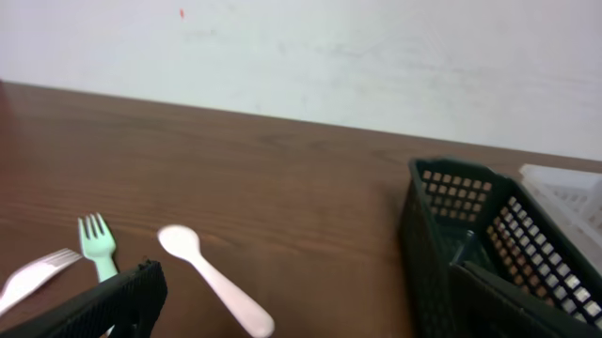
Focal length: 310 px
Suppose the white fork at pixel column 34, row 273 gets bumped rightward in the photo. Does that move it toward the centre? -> Yes
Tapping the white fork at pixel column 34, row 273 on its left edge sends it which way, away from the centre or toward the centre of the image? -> Toward the centre
